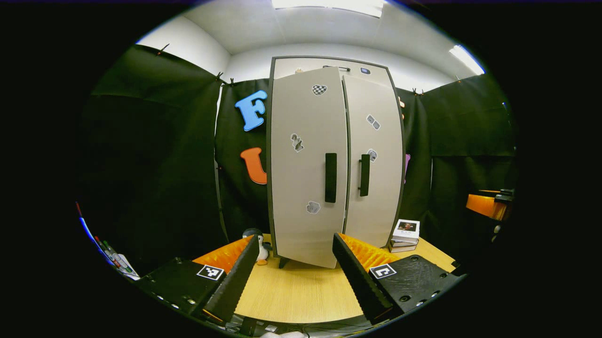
Compute the depth of the small penguin toy at pixel column 263, row 253 in camera coordinates.
[A] 112.6 cm [B] 30.8 cm [C] 58.9 cm
Answer:
[C] 58.9 cm
quick check: the spot at pixel column 341, row 91 or the spot at pixel column 407, row 174 closer to cam?
[A] the spot at pixel column 407, row 174 [B] the spot at pixel column 341, row 91
Answer:
[B] the spot at pixel column 341, row 91
Need depth of the spot at pixel column 419, row 200 from the camera.
[A] 194.6 cm [B] 98.9 cm [C] 753.3 cm [D] 382.9 cm
Answer:
[B] 98.9 cm
What's the distance from my viewpoint to the spot at pixel column 193, row 180?
[A] 159.2 cm [B] 75.4 cm
Answer:
[B] 75.4 cm
what is distance of the spot at pixel column 188, row 223 to the camera
[A] 103.3 cm [B] 44.8 cm [C] 68.0 cm [D] 156.9 cm
Answer:
[C] 68.0 cm
Calculate the distance from the spot at pixel column 228, row 115 to the small penguin toy at pixel column 263, row 253.
[A] 166.8 cm [B] 105.6 cm [C] 66.8 cm
Answer:
[B] 105.6 cm
